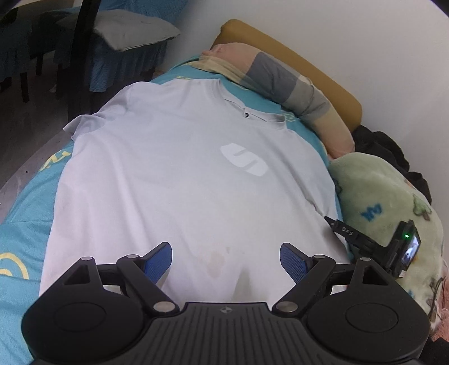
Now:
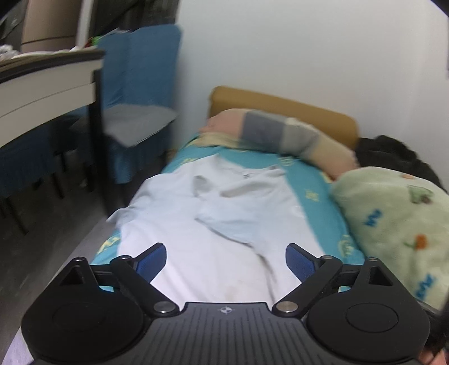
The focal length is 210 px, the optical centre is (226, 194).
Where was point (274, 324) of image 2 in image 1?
on the gripper
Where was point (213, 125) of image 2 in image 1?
[219, 51]
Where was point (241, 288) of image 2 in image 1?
[229, 261]
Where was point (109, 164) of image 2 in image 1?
[87, 67]
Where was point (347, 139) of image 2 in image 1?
[349, 120]
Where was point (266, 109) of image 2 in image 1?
[278, 58]
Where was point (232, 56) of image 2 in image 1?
out of view
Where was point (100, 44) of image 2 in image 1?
out of view
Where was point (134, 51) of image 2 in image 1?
out of view
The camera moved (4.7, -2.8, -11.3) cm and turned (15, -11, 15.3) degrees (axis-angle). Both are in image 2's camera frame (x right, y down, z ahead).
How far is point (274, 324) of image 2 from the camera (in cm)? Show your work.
Match in image 1: it moves with the camera, so can't triangulate
Depth by eye ≈ 5.1 cm
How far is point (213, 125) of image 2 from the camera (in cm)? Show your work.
Match in image 1: (219, 51)
Lens distortion: too large to triangulate
Depth by eye ≈ 78.8 cm
